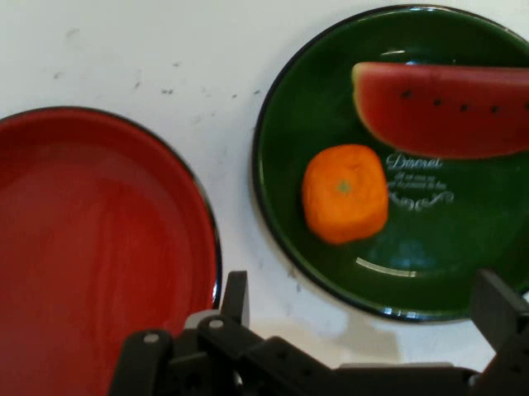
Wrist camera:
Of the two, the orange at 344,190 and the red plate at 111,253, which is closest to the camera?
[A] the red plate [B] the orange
B
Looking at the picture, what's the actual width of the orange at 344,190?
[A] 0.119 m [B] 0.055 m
B
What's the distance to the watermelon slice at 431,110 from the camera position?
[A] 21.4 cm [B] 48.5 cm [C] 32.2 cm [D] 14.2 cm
C
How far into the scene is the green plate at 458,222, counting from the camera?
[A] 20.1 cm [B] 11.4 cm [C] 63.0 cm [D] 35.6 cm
D
